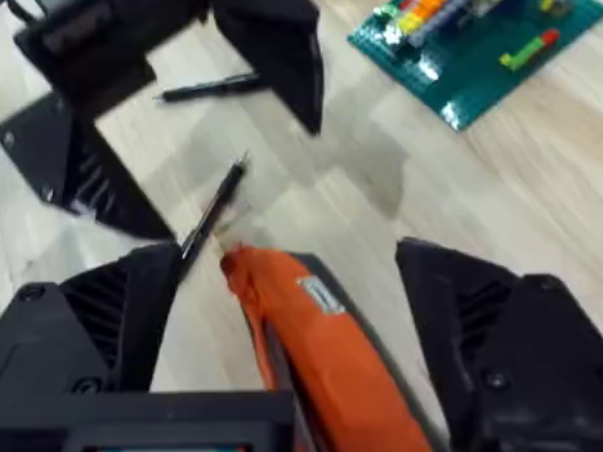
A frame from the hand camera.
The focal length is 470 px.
Answer this for the image: pixel <345, 103> closer to the camera than pixel <268, 63>?
a: Yes b: No
b
Measured from the camera, is the green brick plate at <477, 43> farther than pixel <93, 37>?
a: No b: Yes
b
i need the depth for pixel <334, 390>
a: 548 mm b: 272 mm c: 1103 mm
b
